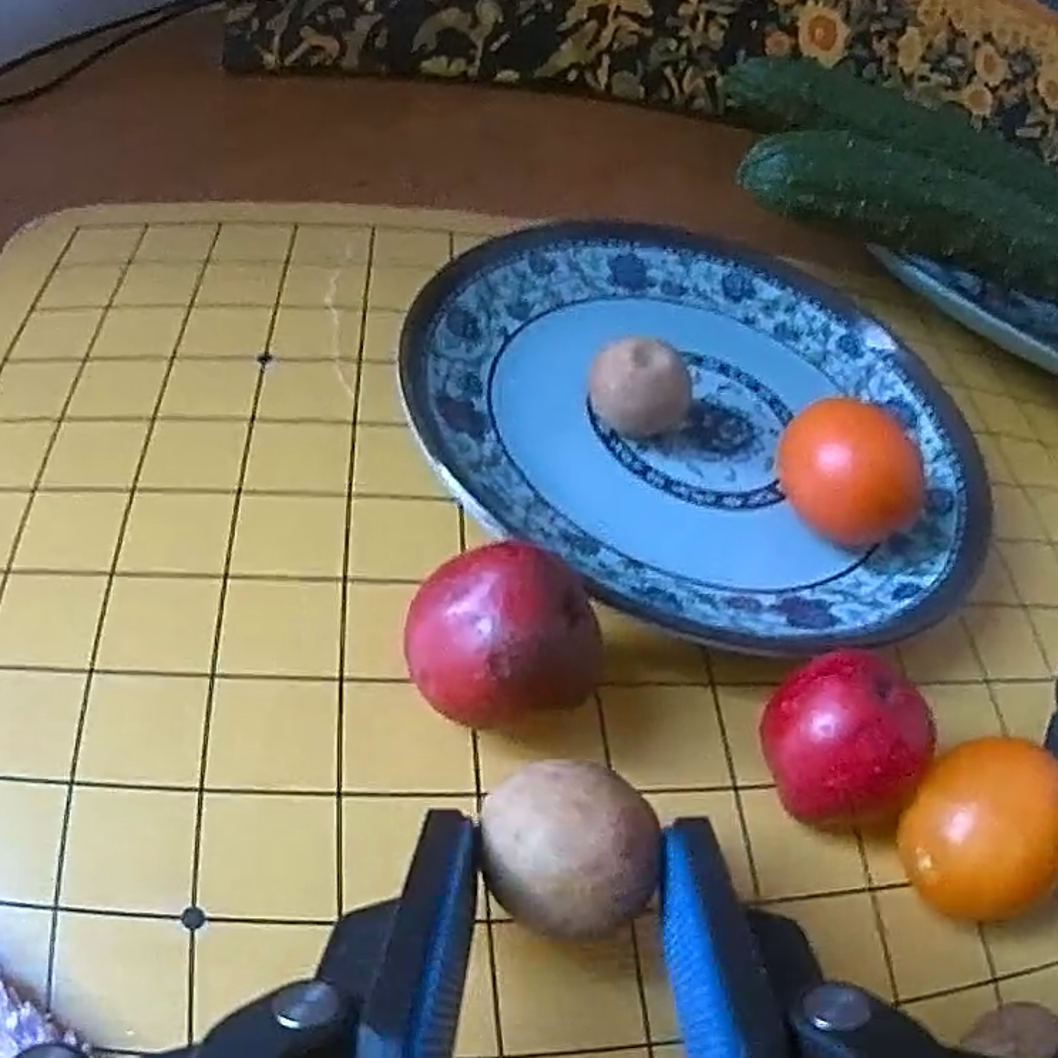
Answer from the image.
A box must be placed so both the tan round fruit at pixel (x=567, y=828) and the orange at pixel (x=987, y=835) are to its left in the image. Which one should it sit just beside, the orange at pixel (x=987, y=835) or the tan round fruit at pixel (x=567, y=828)? -> the orange
A mislabeled point sits on the tan round fruit at pixel (x=567, y=828) although it was supposed to mark the orange at pixel (x=987, y=835). Is the mistake an offset to the right or left? -> left
